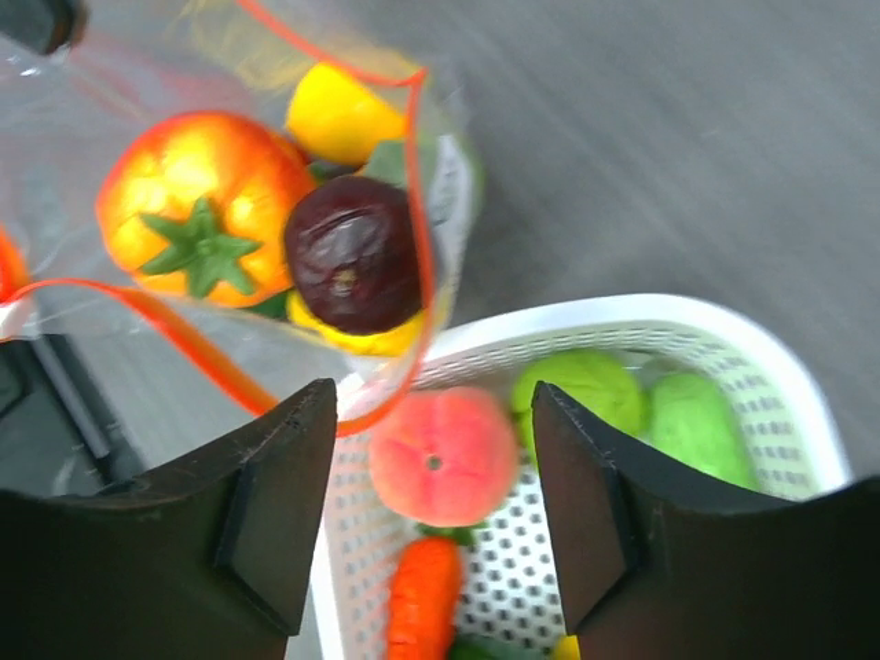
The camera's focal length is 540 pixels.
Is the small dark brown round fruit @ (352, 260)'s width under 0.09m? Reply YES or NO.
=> YES
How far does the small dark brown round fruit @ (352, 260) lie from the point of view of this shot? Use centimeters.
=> 15.3cm
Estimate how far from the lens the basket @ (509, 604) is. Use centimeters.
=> 31.9cm
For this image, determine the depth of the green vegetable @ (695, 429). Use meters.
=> 0.261m
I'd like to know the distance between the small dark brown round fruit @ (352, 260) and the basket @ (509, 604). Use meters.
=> 0.256m
